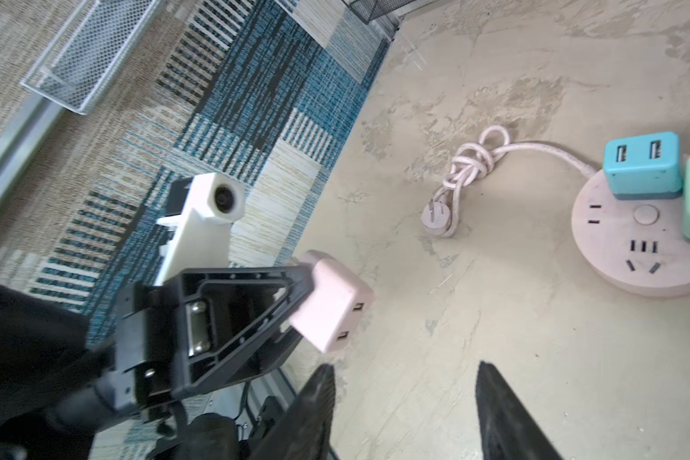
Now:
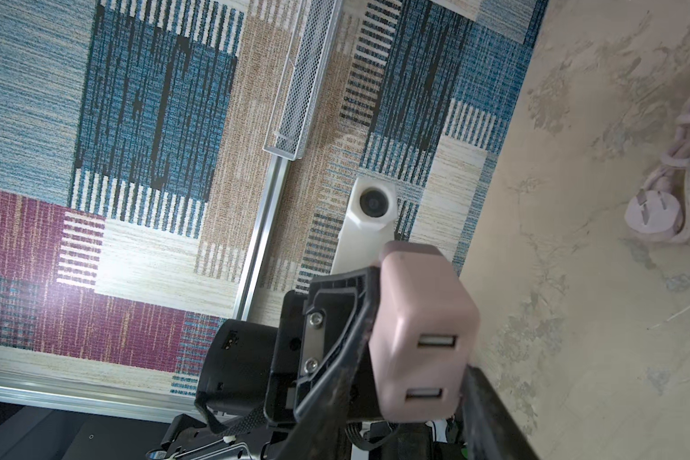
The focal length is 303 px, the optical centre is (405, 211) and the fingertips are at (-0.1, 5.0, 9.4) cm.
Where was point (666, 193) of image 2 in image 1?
[443, 204]
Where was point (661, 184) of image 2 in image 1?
[442, 199]
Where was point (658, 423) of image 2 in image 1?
[429, 354]
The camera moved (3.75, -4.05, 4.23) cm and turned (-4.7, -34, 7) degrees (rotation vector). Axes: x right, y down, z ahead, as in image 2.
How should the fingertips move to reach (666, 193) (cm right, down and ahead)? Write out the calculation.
Match in image 1: (443, 204)
Lens distortion: small
Without the rotation = (443, 204) rotated by (4.7, 34, -7) degrees = (667, 152)
Shift in y = 152 - 193 = -41 px
Pixels from centre = 152 - 211 = -59 px
Depth = (focal length × move down - pixels from centre × move ahead) / shift = (303 × (-4.05) - (-59) × 4.23) / (-41) = (-1227.15 - (-249.57)) / (-41) = -977.58 / (-41) = 23.8 cm
Right of the camera = (x - centre x) × depth / focal length = (666 - 405) × 23.8 / 303 = 20.5 cm
Down from the camera = (y - centre y) × depth / focal length = (193 - 211) × 23.8 / 303 = -1.4 cm
From the fingertips = (right, down, depth) - fingertips = (20.5, -1.4, 23.8) - (-0.1, 5.0, 9.4) = (20.6, -6.4, 14.4) cm
Would closing now pinch that exact spot? no
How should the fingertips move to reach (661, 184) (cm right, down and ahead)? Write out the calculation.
Match in image 1: (442, 199)
Lens distortion: small
Without the rotation = (442, 199) rotated by (4.7, 34, -7) degrees = (664, 146)
Shift in y = 146 - 184 = -38 px
Pixels from centre = 146 - 211 = -65 px
Depth = (focal length × move down - pixels from centre × move ahead) / shift = (303 × (-4.05) - (-65) × 4.23) / (-38) = (-1227.15 - (-274.95)) / (-38) = -952.2 / (-38) = 25.1 cm
Right of the camera = (x - centre x) × depth / focal length = (661 - 405) × 25.1 / 303 = 21.2 cm
Down from the camera = (y - centre y) × depth / focal length = (184 - 211) × 25.1 / 303 = -2.2 cm
From the fingertips = (right, down, depth) - fingertips = (21.2, -2.2, 25.1) - (-0.1, 5.0, 9.4) = (21.3, -7.2, 15.7) cm
Would closing now pinch that exact spot? no
